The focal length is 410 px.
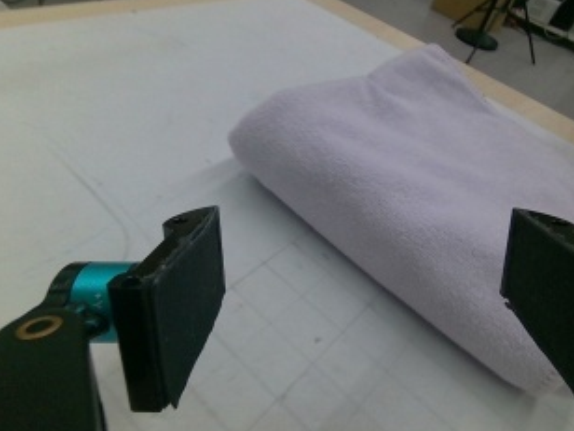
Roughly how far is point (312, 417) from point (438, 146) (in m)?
0.159

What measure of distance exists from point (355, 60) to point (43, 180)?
10.73 inches

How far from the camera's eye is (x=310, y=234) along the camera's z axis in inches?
8.24

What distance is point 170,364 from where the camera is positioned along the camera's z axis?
0.073 m

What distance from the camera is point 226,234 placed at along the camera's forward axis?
0.660ft

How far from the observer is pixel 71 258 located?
0.179 m

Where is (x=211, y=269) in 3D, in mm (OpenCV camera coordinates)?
(-17, 12, 95)

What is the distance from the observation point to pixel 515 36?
2.614 meters

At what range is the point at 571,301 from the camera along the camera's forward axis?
0.073m

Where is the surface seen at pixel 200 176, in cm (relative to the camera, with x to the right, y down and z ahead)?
(-4.7, -2.1, 22.7)

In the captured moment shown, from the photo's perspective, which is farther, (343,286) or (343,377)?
(343,286)

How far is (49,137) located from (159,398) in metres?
0.203

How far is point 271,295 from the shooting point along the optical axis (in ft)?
0.593

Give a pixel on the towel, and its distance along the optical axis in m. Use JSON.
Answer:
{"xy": [433, 189], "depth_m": 0.187}

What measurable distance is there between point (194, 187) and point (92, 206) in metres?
0.049

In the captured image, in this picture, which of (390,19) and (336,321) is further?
(390,19)

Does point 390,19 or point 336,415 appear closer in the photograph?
point 336,415

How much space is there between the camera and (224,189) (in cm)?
22.3
